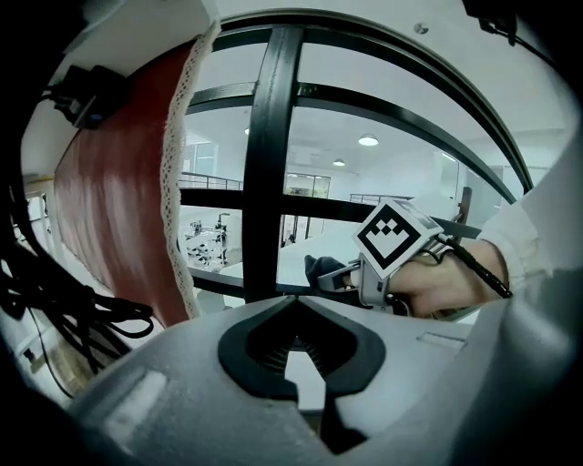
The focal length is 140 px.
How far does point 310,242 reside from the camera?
181.1 centimetres

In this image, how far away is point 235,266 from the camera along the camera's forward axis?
2014mm

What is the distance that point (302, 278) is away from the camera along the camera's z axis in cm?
188.5

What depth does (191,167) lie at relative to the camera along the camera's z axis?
4404mm
